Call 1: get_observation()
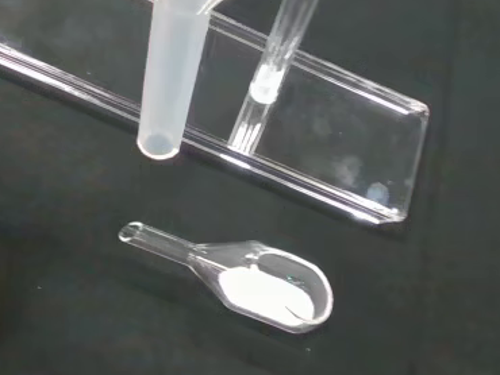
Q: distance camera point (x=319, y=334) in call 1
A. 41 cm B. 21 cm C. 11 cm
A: A.
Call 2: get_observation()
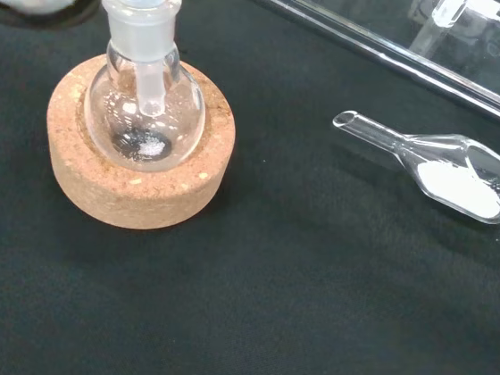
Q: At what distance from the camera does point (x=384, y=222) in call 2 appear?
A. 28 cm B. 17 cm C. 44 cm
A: A.
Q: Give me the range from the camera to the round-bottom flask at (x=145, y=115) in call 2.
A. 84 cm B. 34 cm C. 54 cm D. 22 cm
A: D.
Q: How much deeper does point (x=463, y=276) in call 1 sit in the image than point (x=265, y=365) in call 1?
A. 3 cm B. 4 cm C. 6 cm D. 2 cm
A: C.
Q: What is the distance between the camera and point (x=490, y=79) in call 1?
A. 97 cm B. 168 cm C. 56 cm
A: C.
